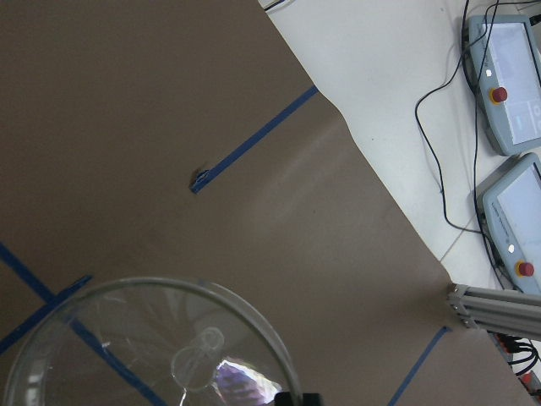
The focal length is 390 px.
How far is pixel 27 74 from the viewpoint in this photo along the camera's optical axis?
375mm

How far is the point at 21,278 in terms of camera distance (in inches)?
14.18

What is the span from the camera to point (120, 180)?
1.327ft

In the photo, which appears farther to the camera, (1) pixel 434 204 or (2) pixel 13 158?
(1) pixel 434 204

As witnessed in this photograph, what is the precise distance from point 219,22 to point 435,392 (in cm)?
58.1

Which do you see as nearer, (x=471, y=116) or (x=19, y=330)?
(x=19, y=330)

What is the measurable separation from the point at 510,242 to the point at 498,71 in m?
0.349

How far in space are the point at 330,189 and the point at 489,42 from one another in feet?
1.819

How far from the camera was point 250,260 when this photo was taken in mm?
461

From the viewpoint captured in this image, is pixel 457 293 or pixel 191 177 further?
pixel 457 293

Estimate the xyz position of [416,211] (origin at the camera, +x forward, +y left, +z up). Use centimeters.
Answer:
(71.6, -26.4, -1.2)

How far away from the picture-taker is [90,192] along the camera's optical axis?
39.1 cm

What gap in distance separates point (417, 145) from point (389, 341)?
37.1 cm

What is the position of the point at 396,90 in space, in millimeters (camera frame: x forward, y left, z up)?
(718, -230, 209)

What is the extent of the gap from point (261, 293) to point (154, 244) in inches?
5.42

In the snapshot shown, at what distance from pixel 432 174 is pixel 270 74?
41.1cm

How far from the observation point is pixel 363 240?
1.751ft

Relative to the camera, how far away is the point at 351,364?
509 mm

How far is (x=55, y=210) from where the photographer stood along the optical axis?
37.7 cm

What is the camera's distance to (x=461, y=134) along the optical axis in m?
0.788

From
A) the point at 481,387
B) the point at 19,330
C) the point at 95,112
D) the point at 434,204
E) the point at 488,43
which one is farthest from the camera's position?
the point at 488,43

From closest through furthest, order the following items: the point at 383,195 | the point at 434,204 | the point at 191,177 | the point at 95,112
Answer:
1. the point at 95,112
2. the point at 191,177
3. the point at 383,195
4. the point at 434,204

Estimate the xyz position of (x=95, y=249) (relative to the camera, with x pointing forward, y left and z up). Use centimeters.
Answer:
(39.0, 17.3, -4.4)
